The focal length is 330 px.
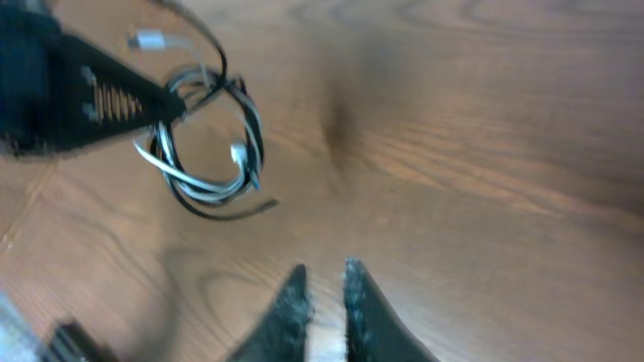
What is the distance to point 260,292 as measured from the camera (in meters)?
0.41

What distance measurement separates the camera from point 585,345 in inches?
10.34

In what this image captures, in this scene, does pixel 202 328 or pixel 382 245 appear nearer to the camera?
pixel 382 245

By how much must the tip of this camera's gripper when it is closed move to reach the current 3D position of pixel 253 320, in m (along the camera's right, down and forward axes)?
(-0.081, 0.139, 0.307)

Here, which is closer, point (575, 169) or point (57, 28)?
point (57, 28)

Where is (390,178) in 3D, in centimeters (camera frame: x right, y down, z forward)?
(8.5, -0.1, 38.7)

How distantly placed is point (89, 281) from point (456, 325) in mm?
595

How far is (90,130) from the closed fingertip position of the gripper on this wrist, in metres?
0.17

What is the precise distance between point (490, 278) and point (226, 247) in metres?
0.33

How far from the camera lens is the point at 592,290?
0.894ft

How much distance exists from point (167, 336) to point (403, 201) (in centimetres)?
37.0

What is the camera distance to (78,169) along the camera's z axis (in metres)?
0.72

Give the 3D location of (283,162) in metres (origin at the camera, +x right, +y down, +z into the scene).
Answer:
(-0.051, -0.024, 0.468)

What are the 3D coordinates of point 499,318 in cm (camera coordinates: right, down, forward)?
(16.4, 12.6, 29.4)

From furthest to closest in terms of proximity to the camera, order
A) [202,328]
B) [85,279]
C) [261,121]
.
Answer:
[85,279] > [261,121] > [202,328]

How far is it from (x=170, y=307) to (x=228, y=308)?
0.11 meters

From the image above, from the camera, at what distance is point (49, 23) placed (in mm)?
163

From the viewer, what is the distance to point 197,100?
269mm

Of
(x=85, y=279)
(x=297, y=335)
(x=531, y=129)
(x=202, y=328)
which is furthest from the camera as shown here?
(x=85, y=279)

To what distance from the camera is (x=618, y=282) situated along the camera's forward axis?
0.877ft

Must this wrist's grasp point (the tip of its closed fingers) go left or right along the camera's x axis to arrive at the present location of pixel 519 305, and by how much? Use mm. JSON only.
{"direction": "right", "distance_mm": 180}

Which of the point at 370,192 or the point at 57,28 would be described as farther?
the point at 370,192

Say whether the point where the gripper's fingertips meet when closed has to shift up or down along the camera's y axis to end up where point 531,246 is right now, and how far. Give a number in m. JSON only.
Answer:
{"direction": "down", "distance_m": 0.028}

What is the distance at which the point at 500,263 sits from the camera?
1.011 feet

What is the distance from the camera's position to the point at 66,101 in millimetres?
173

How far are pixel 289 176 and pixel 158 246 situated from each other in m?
0.25

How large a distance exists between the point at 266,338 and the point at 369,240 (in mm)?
322
